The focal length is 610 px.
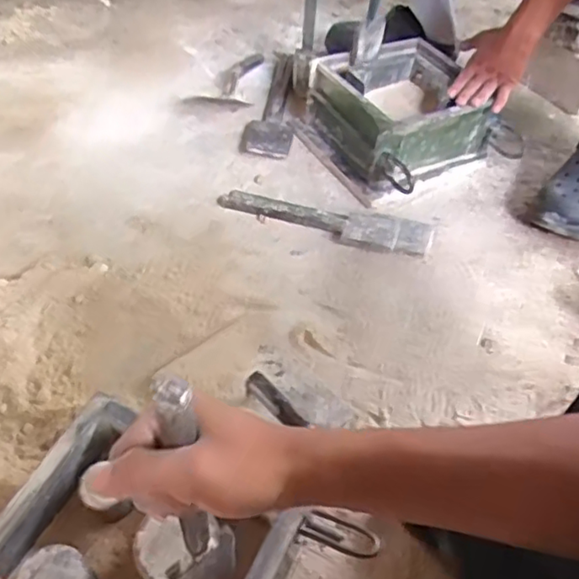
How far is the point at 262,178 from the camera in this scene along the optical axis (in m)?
0.99

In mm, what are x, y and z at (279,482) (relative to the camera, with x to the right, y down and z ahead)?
(-5, 102, 322)

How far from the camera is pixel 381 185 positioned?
95.1 cm

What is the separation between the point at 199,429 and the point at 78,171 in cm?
79.1

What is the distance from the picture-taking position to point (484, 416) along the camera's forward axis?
74.9 cm

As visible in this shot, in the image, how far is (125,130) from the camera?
106.9cm

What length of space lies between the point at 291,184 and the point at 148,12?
650 mm

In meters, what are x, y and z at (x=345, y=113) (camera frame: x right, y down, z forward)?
(0.088, -0.278, 0.964)

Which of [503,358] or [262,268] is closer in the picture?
[503,358]

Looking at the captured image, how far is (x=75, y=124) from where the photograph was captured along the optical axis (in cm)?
106.8

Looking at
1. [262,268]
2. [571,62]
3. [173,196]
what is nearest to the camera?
[262,268]

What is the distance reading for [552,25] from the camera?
1.03 meters

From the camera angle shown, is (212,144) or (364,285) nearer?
(364,285)

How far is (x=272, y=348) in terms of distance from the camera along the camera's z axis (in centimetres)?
79.7

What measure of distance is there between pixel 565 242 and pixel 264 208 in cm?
46.0

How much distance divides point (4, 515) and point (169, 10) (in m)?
1.17

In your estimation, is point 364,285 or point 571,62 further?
point 571,62

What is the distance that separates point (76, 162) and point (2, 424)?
482 millimetres

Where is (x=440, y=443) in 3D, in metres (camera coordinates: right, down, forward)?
(0.085, 0.087, 0.343)

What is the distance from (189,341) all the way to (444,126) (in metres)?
0.50

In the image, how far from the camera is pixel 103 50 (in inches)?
48.76

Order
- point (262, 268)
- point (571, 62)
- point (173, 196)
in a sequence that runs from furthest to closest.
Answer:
point (571, 62), point (173, 196), point (262, 268)

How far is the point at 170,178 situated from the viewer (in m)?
1.01
